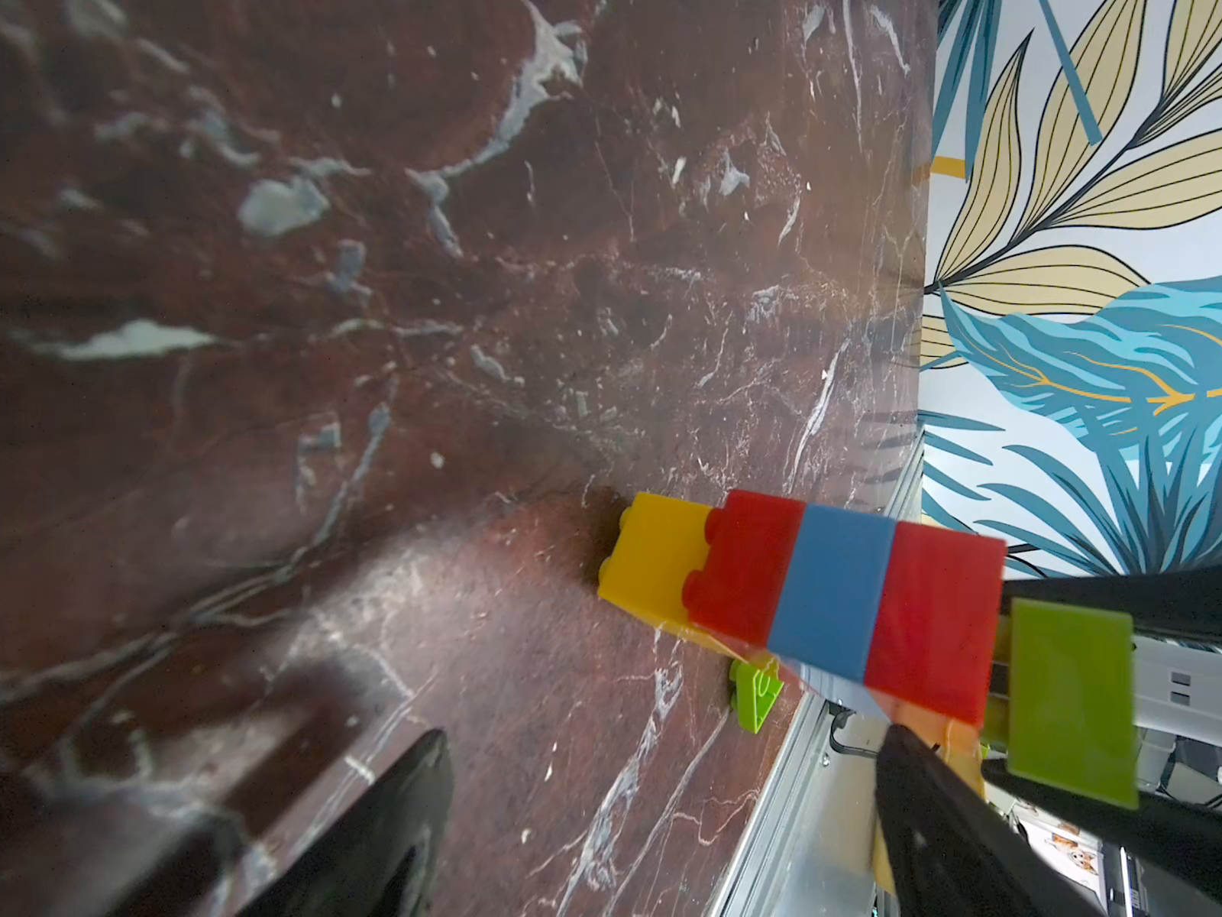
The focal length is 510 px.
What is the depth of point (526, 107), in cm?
11.7
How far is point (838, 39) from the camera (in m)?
0.274
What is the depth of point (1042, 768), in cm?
9.7
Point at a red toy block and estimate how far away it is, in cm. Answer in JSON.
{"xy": [928, 663], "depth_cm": 9.2}
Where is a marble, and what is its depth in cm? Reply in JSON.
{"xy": [378, 278], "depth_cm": 9.4}
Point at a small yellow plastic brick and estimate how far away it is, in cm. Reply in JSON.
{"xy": [663, 526], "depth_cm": 13.9}
